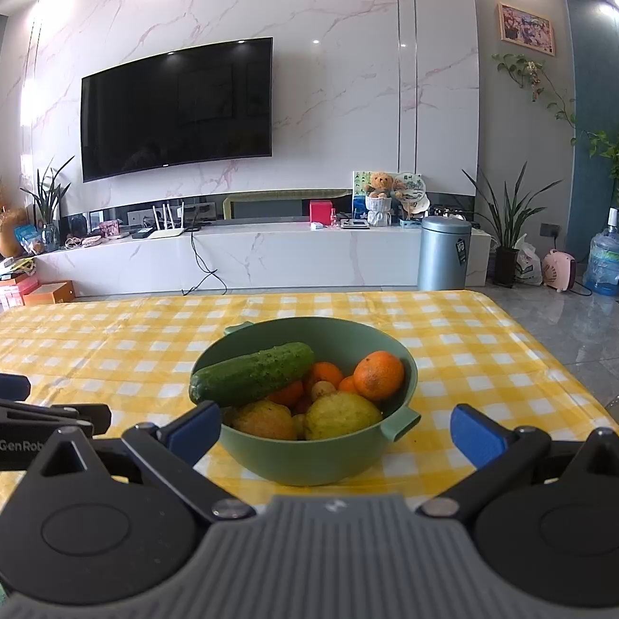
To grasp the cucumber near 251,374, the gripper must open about 3.8 cm.
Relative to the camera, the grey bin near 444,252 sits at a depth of 161.7 cm.
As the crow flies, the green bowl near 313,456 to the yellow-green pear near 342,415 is 5.7 cm.
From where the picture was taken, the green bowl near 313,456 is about 23.2 cm away.
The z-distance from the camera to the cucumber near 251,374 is 27.5 cm.
